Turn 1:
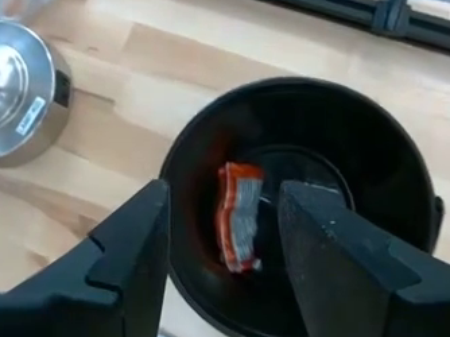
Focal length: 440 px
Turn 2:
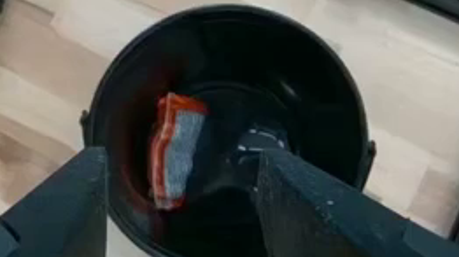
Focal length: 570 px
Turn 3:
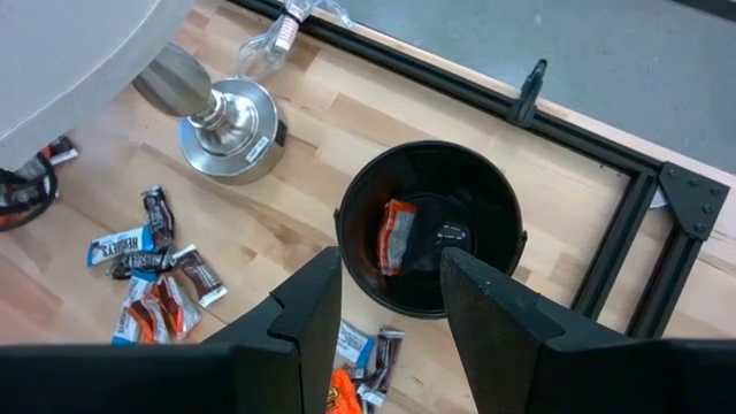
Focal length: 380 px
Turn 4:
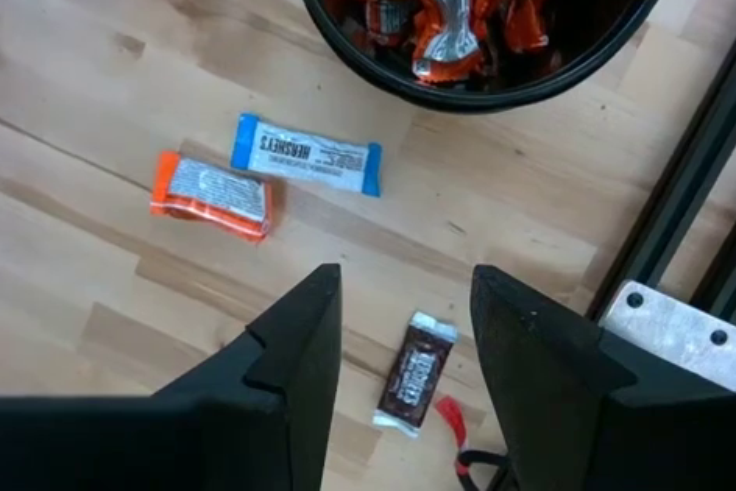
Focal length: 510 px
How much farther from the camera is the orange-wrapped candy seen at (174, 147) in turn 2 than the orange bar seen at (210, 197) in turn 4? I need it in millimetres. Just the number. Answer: 90
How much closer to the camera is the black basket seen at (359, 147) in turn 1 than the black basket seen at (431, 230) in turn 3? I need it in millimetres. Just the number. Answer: 120
